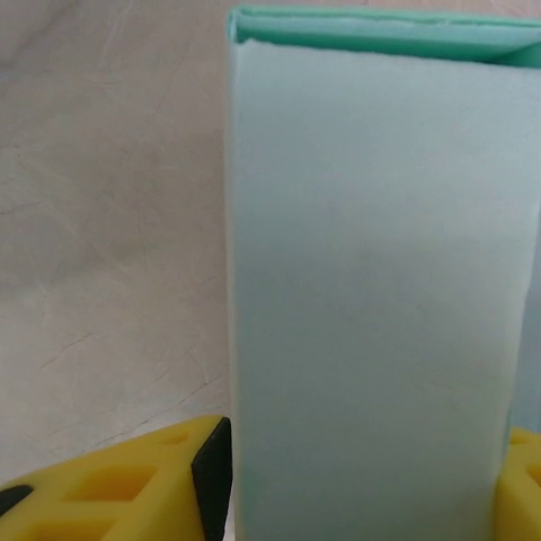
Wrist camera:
### If I want the fingers aimed exactly at the paper box located at (382, 282), how do I shift them without going forward? In cm, please.
0.5 cm right, 4.5 cm up

